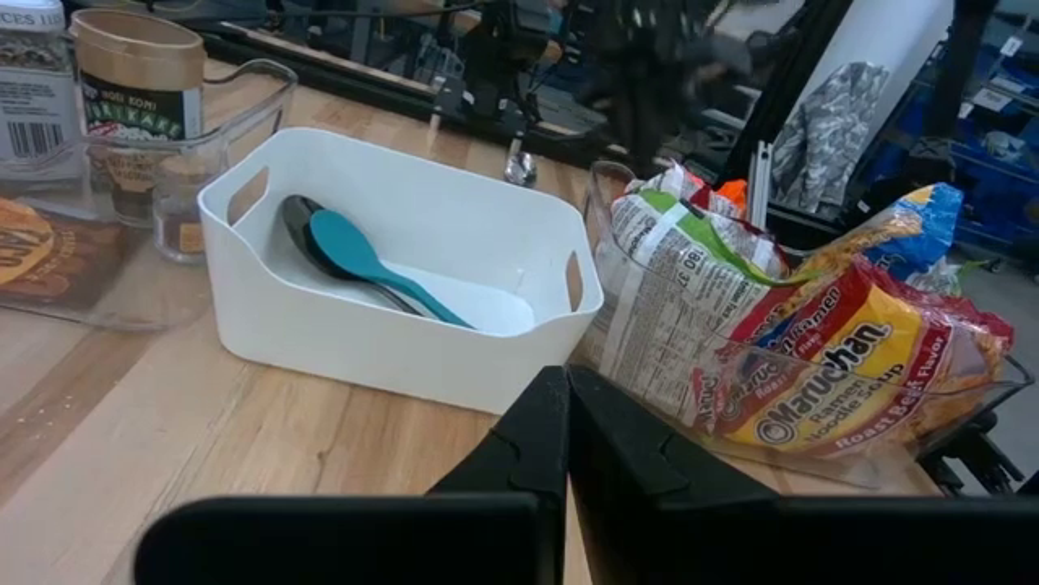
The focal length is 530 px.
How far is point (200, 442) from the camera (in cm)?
23.4
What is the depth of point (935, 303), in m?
0.280
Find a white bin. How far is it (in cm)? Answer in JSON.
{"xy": [481, 236], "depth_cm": 38.3}
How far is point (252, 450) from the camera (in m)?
0.239
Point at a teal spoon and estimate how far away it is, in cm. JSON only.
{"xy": [341, 241], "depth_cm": 34.9}
